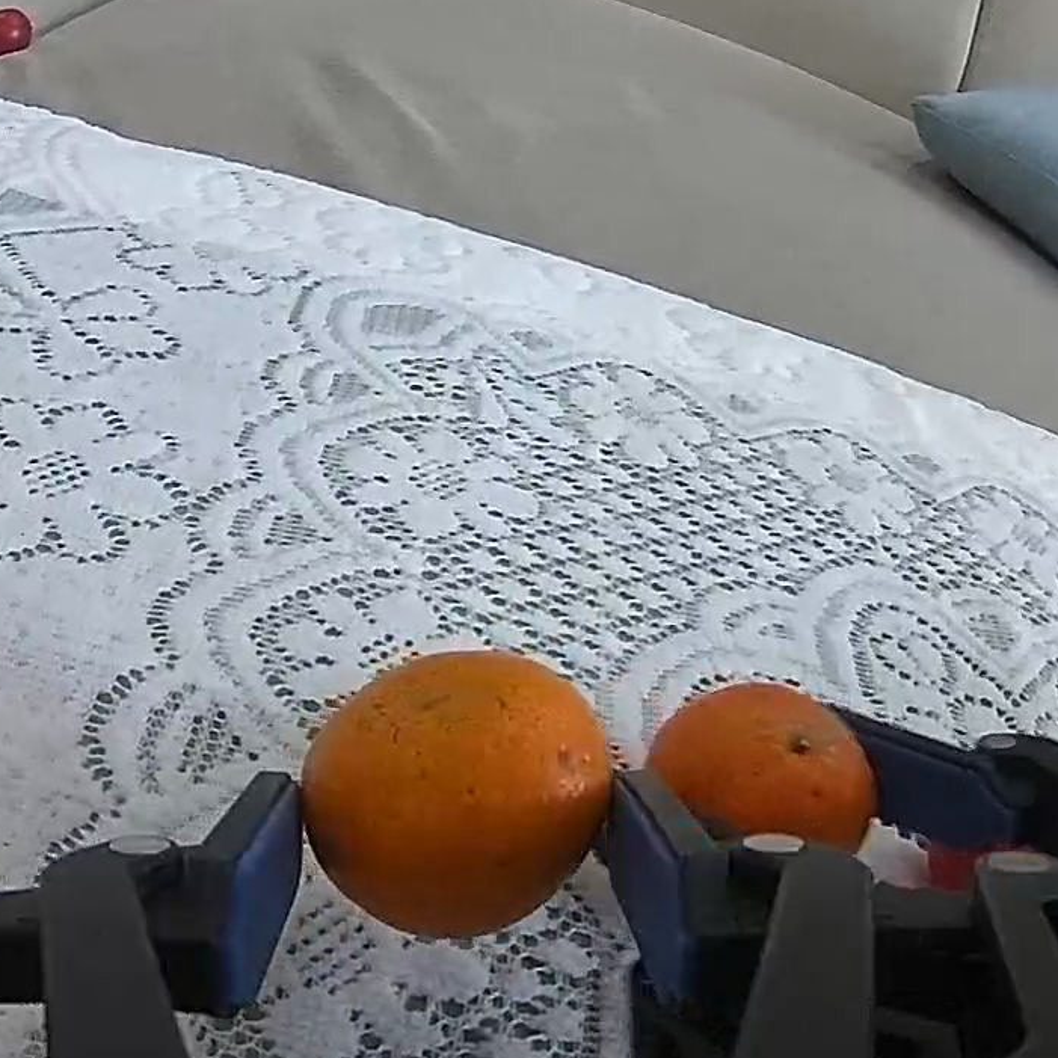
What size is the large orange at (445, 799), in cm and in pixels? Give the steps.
True size ≈ 4.1 cm
Edge pixels: (349, 896), (564, 681)
Apparent size = sqrt((564 - 349)^2 + (896 - 681)^2) = 304 px
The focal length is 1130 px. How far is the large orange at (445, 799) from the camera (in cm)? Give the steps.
Distance from the camera = focal length * true size / apparent size = 1130 * 4.1 / 304 = 15.2 cm
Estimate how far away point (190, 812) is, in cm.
19.9
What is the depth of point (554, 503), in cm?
30.8
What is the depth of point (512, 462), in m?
0.319
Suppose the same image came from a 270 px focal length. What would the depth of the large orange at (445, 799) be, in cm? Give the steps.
Distance from the camera = focal length * true size / apparent size = 270 * 4.1 / 304 = 3.6 cm
